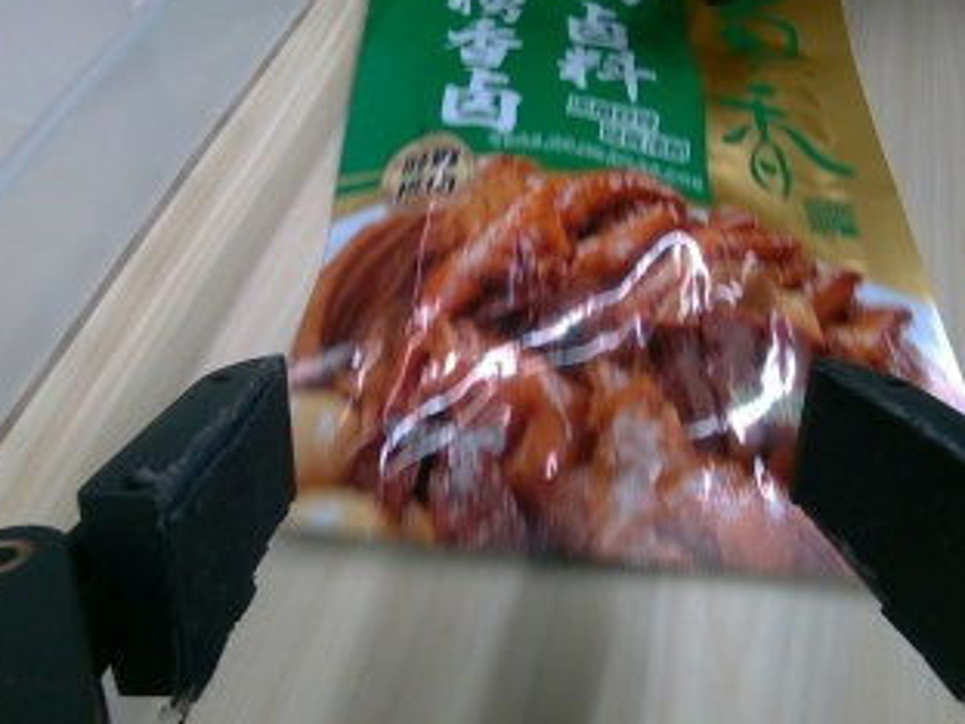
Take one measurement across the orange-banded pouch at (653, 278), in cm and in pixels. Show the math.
Actual size ≈ 16.0 cm
Endpoints: (320, 278), (926, 278)
Size in the image = 926 − 320 = 606 px
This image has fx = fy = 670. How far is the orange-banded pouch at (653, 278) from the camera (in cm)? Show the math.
Distance = focal length × actual size ÷ size in the image = 670 × 16.0 ÷ 606 = 17.7 cm
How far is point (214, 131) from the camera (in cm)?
18.9
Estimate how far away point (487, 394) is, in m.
0.149
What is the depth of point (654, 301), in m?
0.163
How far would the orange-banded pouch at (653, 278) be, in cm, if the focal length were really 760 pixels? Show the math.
Distance = focal length × actual size ÷ size in the image = 760 × 16.0 ÷ 606 = 20.1 cm
